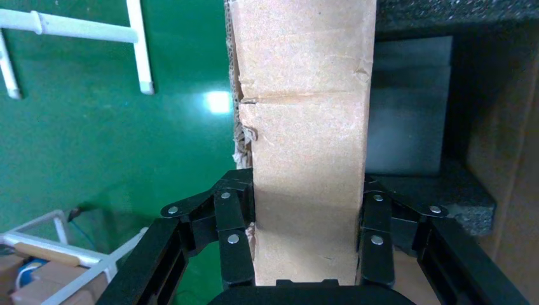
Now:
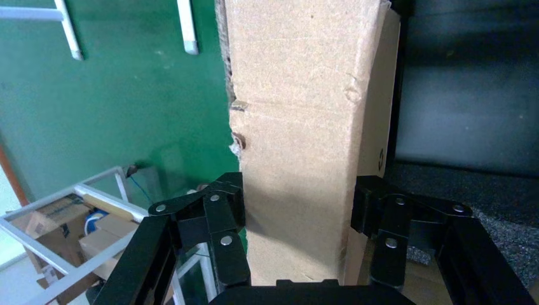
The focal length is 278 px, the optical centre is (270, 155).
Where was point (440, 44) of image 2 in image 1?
hidden
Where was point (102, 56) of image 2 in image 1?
[45, 95]
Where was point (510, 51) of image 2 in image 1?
[391, 96]
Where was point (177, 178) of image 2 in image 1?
[126, 219]
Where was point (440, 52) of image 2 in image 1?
hidden
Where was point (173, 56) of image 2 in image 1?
[127, 97]
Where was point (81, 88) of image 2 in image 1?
[15, 128]
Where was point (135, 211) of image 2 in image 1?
[83, 255]
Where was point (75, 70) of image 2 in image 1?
[11, 109]
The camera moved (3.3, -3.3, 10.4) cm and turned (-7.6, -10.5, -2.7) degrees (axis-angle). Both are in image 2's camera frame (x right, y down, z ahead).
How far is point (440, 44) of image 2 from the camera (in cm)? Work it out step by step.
Match in image 1: hidden, so can't triangulate
Estimated depth: about 29.6 cm
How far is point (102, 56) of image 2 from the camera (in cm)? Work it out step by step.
Match in image 1: (45, 95)
Lens distortion: small
With the camera's turn undone = (45, 95) rotated by (7.6, 10.5, 2.7) degrees = (116, 56)
Shift in x = 116 - 102 = 14 px
Pixels from centre = 116 - 270 = -154 px
Depth = (focal length * move right - pixels from centre * move ahead) / shift = (278 * 3.3 - (-154) * 10.4) / 14 = (917.4 - (-1601.6)) / 14 = 2519 / 14 = 179.9 cm
